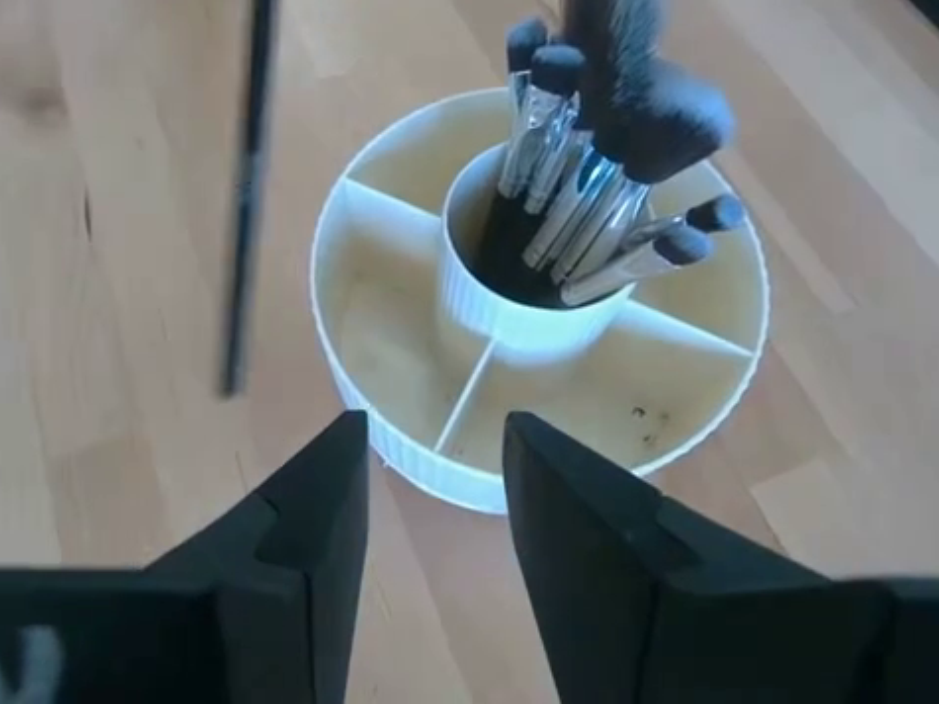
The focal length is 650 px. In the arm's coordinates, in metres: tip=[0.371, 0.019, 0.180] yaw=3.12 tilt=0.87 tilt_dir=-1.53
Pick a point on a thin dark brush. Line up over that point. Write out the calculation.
Thin dark brush: at (246, 190)
Spot straight below the gripper: (432, 605)
Gap right in the image: about -0.098 m
Gap up in the image: about 0.219 m
Image right, in the arm's axes = (cos(yaw), sin(yaw)) = (cos(3.12), sin(3.12)) = (-1.000, 0.022)
Image up, in the arm's axes = (-sin(yaw), cos(yaw)) = (-0.022, -1.000)
Move = gap right * image right + gap up * image up = -0.098 * (-1.000, 0.022) + 0.219 * (-0.022, -1.000) = (0.093, -0.221) m
New position = tip + move = (0.371, 0.019) + (0.093, -0.221) = (0.464, -0.202) m
Length of the move = sqrt(0.093^2 + (-0.221)^2) = 0.240 m
Already lined up (within 0.02 m)? 0.240 >= 0.02, so no
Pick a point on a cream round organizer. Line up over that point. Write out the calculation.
Cream round organizer: at (538, 289)
Spot straight below the gripper: (432, 605)
Gap right in the image: about 0.038 m
Gap up in the image: about 0.083 m
Image right, in the arm's axes = (cos(yaw), sin(yaw)) = (cos(3.12), sin(3.12)) = (-1.000, 0.022)
Image up, in the arm's axes = (-sin(yaw), cos(yaw)) = (-0.022, -1.000)
Move = gap right * image right + gap up * image up = 0.038 * (-1.000, 0.022) + 0.083 * (-0.022, -1.000) = (-0.040, -0.082) m
New position = tip + move = (0.371, 0.019) + (-0.040, -0.082) = (0.331, -0.063) m
Length of the move = sqrt((-0.040)^2 + (-0.082)^2) = 0.091 m
Already lined up (within 0.02 m)? 0.091 >= 0.02, so no
